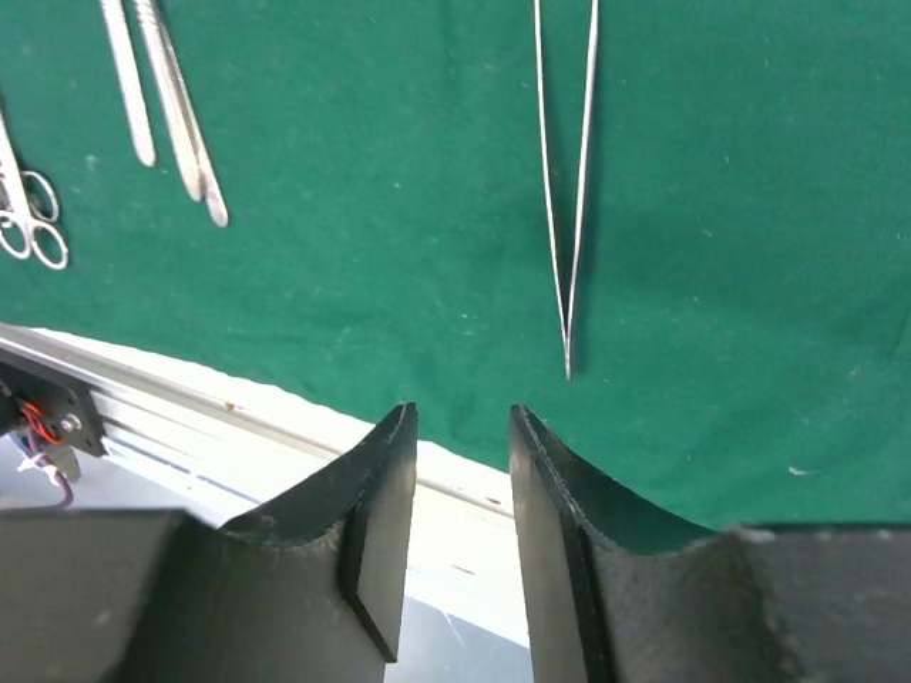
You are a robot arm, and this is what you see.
* **axial distance tip to the scissor handles @ (27, 228) (inches):** 6.8
* **fingertip distance (the thin tweezers @ (581, 187)) (inches):** 3.4
* **the scissor handles @ (27, 228) offset from gripper (L/R) (inches; positive means right):** -9.8
